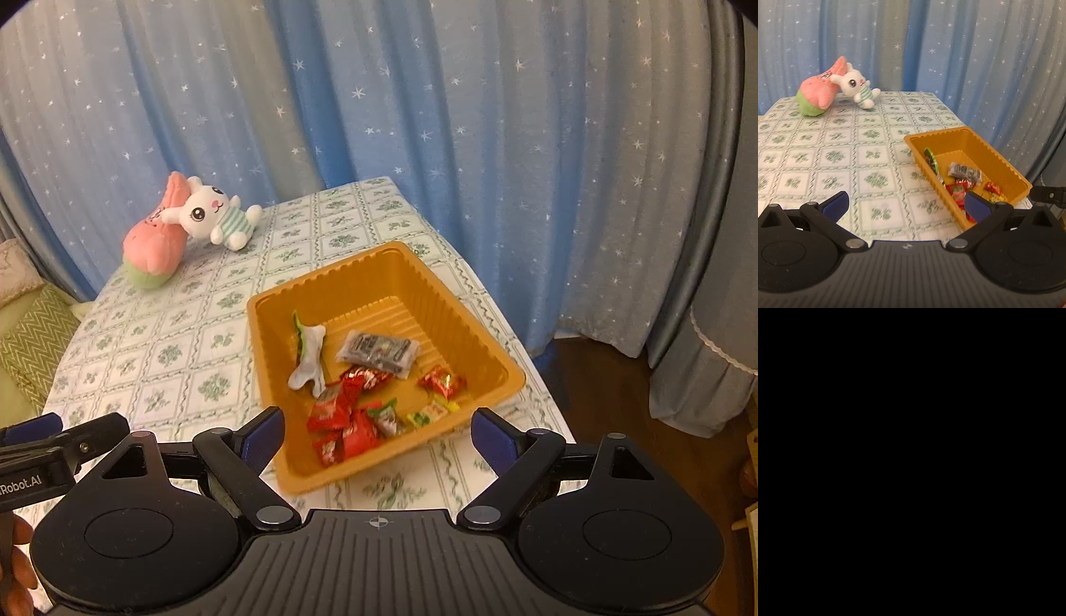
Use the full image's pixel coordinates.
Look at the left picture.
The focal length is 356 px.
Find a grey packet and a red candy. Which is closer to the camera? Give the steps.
Grey packet: at (379, 353), depth ≈ 37.0 cm
Red candy: at (443, 382), depth ≈ 33.2 cm
Compare the depths: 33.2 < 37.0
Closer to the camera: red candy
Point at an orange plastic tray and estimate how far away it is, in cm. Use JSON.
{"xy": [474, 331], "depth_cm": 31.2}
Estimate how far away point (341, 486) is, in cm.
29.5
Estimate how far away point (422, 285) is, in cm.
39.4
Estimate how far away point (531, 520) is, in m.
0.053
